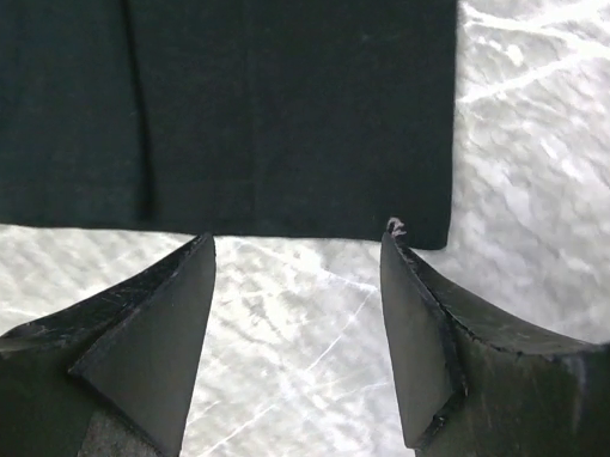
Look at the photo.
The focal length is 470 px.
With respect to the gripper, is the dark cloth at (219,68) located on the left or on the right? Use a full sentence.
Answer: With the gripper as reference, the dark cloth at (219,68) sits to the left.
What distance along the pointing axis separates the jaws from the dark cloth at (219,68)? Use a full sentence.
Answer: Only counting the approach direction, the dark cloth at (219,68) is forward of the fingertip plane by 11.7 cm.
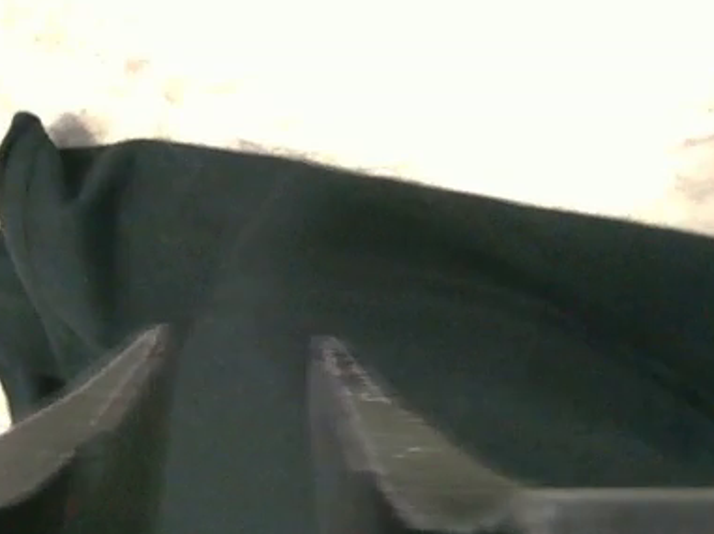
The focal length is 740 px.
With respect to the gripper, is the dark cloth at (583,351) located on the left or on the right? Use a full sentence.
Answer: With the gripper as reference, the dark cloth at (583,351) sits to the right.
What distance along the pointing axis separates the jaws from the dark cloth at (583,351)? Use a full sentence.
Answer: Only counting the approach direction, the dark cloth at (583,351) is forward of the fingertip plane by 1.3 cm.
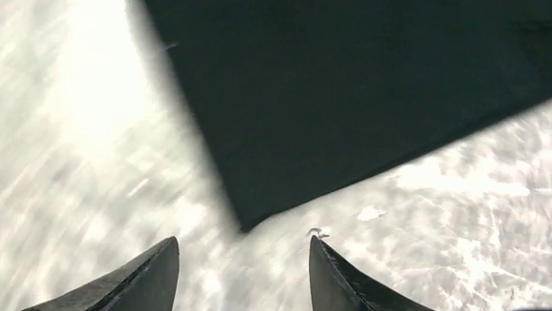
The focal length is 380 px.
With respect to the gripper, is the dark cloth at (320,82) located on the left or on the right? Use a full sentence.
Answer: With the gripper as reference, the dark cloth at (320,82) sits to the right.
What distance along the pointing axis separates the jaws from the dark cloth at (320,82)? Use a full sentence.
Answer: Only counting the approach direction, the dark cloth at (320,82) is forward of the fingertip plane by 13.6 cm.
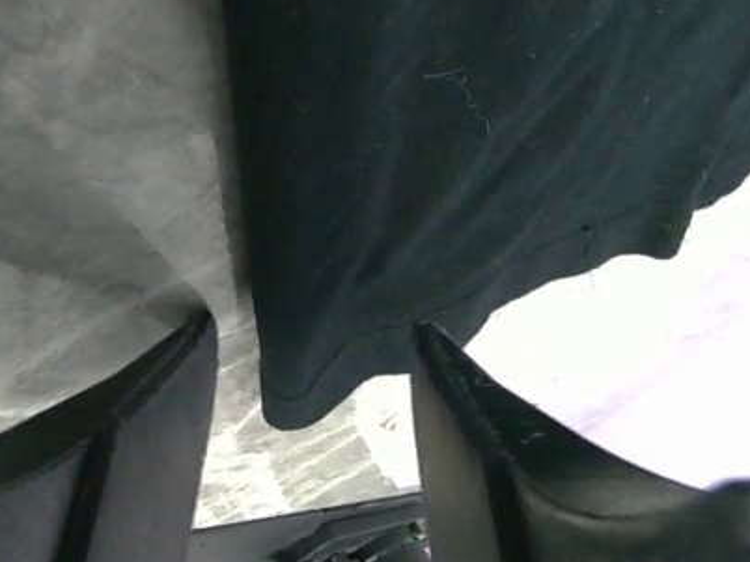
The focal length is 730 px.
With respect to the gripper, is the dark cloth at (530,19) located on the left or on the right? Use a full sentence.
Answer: With the gripper as reference, the dark cloth at (530,19) sits to the right.
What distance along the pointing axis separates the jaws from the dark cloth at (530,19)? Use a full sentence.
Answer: Only counting the approach direction, the dark cloth at (530,19) is forward of the fingertip plane by 2.0 cm.
